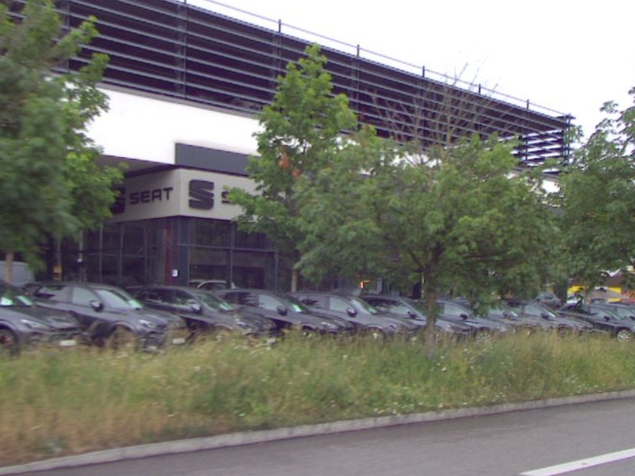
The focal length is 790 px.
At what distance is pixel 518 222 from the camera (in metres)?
14.0

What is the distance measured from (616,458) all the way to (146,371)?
5.45 metres

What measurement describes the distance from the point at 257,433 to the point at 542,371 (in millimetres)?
7812

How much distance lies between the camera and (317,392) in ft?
36.6

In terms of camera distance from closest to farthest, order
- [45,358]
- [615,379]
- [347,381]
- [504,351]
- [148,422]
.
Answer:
[148,422]
[45,358]
[347,381]
[504,351]
[615,379]

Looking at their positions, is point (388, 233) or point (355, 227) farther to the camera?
point (388, 233)

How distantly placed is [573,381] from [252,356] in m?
7.77

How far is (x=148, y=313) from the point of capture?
17250 millimetres

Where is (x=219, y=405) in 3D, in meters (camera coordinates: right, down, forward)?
(-1.24, 2.04, 9.84)

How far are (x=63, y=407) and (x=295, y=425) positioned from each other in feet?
9.88

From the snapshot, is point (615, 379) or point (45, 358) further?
point (615, 379)

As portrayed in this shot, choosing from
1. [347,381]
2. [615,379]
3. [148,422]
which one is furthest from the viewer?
[615,379]

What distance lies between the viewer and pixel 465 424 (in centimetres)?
1138

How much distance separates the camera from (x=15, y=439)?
7785 millimetres

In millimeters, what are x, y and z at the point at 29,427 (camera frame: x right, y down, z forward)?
(-3059, 1924, 8038)

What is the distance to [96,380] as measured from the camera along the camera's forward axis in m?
9.23

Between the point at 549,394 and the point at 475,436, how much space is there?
488cm

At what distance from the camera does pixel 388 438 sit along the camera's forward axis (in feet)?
32.5

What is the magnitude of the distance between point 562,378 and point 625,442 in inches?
241

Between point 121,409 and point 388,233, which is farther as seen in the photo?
point 388,233

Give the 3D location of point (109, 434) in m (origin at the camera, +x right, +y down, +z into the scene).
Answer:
(-2.30, 2.09, 8.46)

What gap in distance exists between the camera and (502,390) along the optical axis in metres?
13.6

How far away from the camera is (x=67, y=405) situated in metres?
8.67
